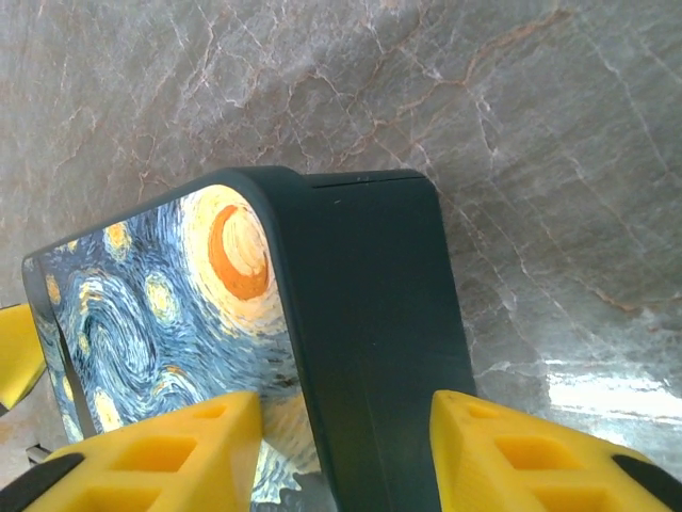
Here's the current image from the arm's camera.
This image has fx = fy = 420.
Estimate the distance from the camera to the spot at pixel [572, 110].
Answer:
4.3 inches
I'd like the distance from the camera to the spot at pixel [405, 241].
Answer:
4.4 inches
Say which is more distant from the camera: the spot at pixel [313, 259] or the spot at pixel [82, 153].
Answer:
the spot at pixel [82, 153]
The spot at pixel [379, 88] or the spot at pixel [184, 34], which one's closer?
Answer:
the spot at pixel [379, 88]
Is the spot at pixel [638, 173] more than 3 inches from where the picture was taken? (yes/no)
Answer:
yes
